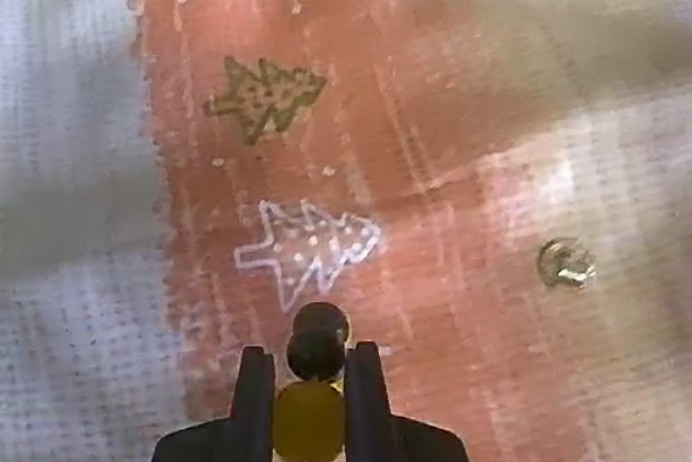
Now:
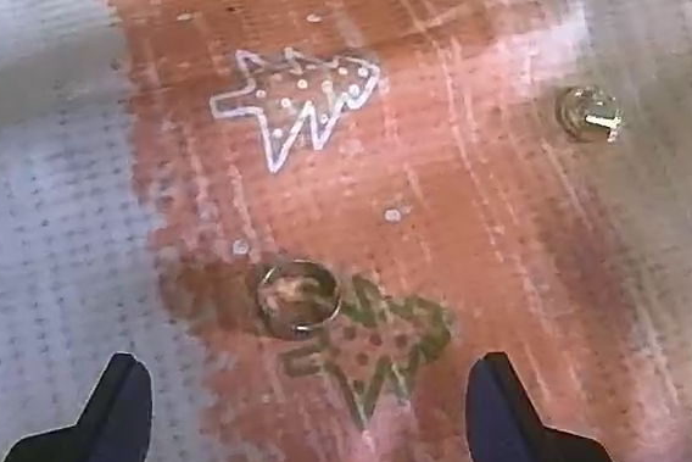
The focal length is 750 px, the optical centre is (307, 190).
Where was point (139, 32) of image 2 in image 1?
[178, 174]
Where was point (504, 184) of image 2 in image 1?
[484, 328]
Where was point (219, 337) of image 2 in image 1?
hidden
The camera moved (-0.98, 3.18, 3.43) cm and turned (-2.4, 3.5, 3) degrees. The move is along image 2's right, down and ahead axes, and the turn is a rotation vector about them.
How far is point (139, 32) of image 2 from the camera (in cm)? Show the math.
In image 1: (178, 174)
Lens distortion: small
With the camera's turn undone = (178, 174) rotated by (2.4, -3.5, -3) degrees = (129, 150)
Parallax in y = 150 - 32 = 118 px
Pixels from centre = 150 - 190 = -40 px
Depth = (focal length × move down - pixels from centre × move ahead) / parallax = (750 × 3.18 - (-40) × 3.43) / 118 = (2385 - (-137.2)) / 118 = 2522.2 / 118 = 21.4 cm
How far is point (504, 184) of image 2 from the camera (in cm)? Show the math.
In image 1: (484, 328)
Lens distortion: small
With the camera's turn undone = (484, 328) rotated by (2.4, -3.5, -3) degrees = (441, 286)
Parallax in y = 286 - 184 = 102 px
Pixels from centre = 286 - 190 = 96 px
Depth = (focal length × move down - pixels from centre × move ahead) / parallax = (750 × 3.18 - 96 × 3.43) / 102 = (2385 - 329.28) / 102 = 2055.72 / 102 = 20.2 cm
